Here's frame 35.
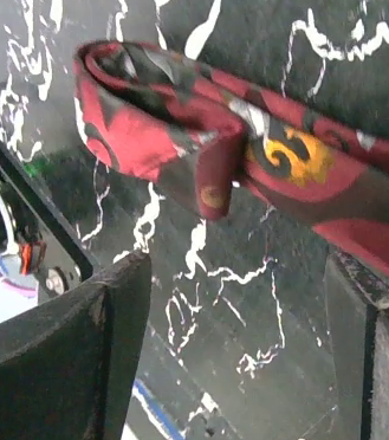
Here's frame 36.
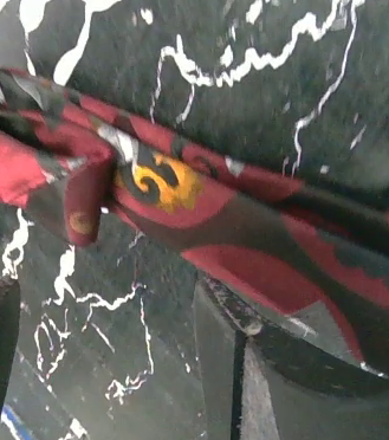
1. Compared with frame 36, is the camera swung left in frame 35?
Yes.
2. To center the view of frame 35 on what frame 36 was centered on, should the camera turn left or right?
Right.
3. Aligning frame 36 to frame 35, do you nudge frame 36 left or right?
Right.
